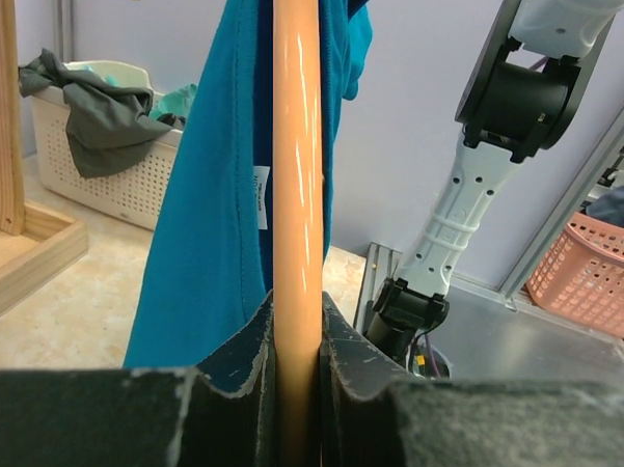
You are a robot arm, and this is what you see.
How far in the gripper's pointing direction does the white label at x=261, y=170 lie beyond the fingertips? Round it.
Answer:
4 cm
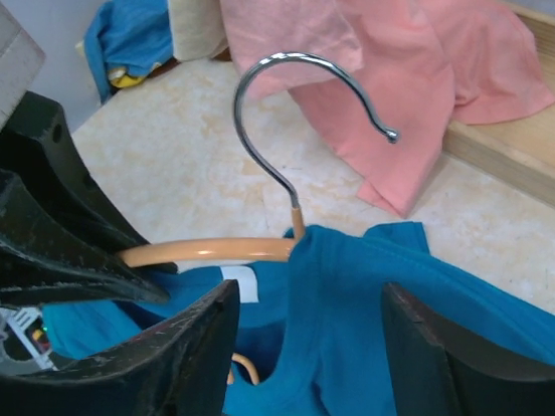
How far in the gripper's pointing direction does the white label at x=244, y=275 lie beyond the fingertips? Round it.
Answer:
6 cm
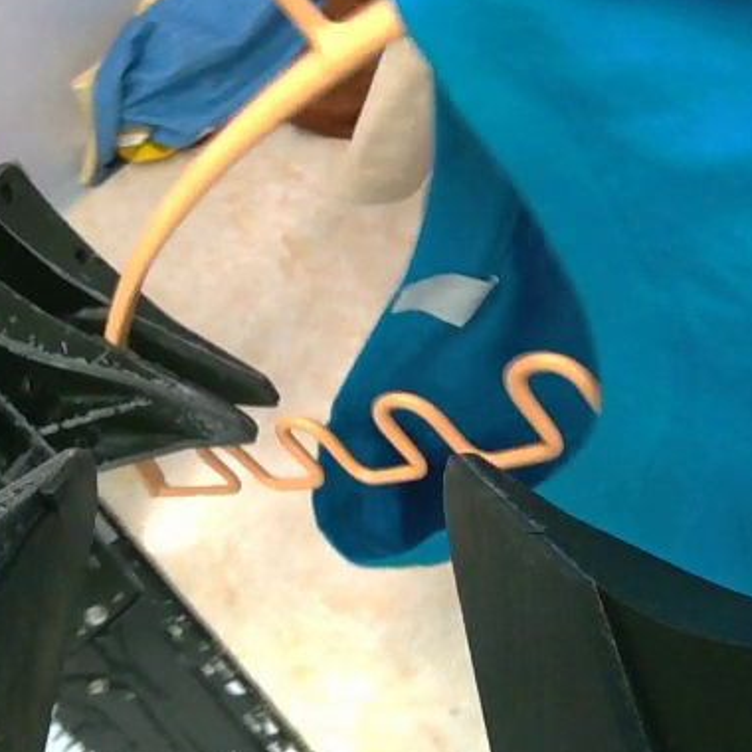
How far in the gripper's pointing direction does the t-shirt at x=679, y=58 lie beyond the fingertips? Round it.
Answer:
4 cm
